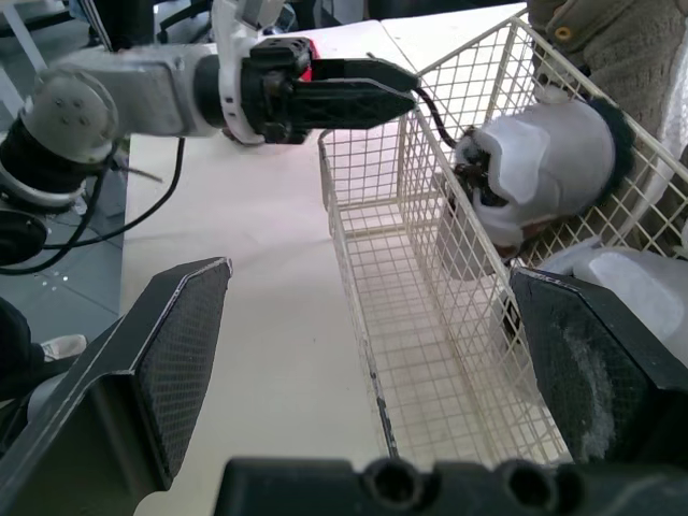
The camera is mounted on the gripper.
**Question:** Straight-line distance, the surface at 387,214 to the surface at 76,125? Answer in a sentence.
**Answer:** The surface at 387,214 and the surface at 76,125 sit about 26.0 cm from each other.

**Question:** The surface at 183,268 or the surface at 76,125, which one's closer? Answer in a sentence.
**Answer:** Weighing the surface at 76,125 against the surface at 183,268 for camera distance, the nearer is the surface at 183,268.

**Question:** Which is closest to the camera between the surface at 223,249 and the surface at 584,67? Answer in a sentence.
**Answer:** From the camera's viewpoint, the closer of the surface at 223,249 and the surface at 584,67 is the surface at 584,67.

